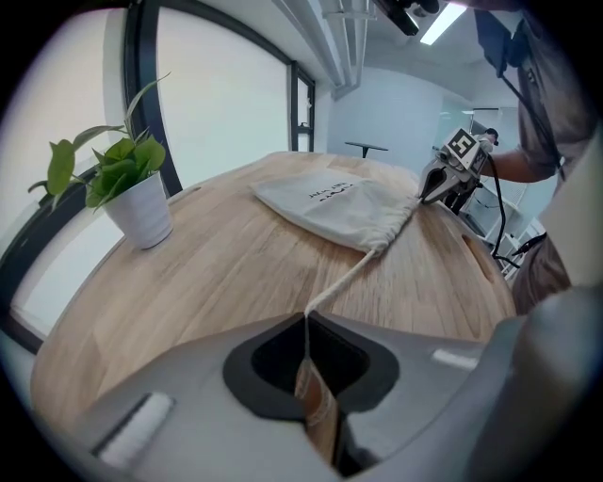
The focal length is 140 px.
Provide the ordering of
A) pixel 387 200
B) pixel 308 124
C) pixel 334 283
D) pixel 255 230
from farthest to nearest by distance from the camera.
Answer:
pixel 308 124 > pixel 387 200 > pixel 255 230 > pixel 334 283

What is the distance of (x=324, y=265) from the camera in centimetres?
15.0

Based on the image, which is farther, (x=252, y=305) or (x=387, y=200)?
(x=387, y=200)

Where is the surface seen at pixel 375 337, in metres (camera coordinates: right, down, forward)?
(0.038, 0.049, 0.061)

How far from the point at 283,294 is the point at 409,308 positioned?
0.121 meters

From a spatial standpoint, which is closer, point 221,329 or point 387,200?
point 221,329

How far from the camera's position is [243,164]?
0.988 meters

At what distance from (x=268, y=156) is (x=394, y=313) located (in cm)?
78.3

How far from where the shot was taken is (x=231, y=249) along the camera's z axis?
0.547 feet

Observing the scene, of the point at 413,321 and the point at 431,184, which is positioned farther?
the point at 431,184

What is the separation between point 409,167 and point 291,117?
274.5 centimetres

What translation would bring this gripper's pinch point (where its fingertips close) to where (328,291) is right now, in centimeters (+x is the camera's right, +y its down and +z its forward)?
(1.6, -0.8, 1.8)

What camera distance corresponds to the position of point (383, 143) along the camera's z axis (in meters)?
2.384

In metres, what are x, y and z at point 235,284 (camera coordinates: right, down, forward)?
(-0.067, 0.041, 0.131)

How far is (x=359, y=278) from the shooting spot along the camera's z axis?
137 millimetres

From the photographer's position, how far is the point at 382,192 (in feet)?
0.855

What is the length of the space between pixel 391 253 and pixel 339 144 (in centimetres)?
335.0

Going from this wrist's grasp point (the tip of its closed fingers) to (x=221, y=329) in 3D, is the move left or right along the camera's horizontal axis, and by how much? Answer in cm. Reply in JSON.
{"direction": "left", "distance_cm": 7.5}

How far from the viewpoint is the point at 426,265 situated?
14.6 centimetres

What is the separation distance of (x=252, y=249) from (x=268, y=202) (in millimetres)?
111

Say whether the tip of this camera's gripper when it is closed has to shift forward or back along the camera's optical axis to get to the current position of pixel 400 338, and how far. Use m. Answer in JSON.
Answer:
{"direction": "back", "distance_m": 0.055}

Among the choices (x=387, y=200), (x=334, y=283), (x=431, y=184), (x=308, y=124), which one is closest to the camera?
(x=334, y=283)

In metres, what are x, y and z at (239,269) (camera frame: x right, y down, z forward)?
(-0.068, 0.029, 0.145)

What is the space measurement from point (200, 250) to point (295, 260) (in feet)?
0.418

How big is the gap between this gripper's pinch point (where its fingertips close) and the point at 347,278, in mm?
50

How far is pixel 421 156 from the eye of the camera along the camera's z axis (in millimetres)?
2270

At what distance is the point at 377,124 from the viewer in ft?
7.178
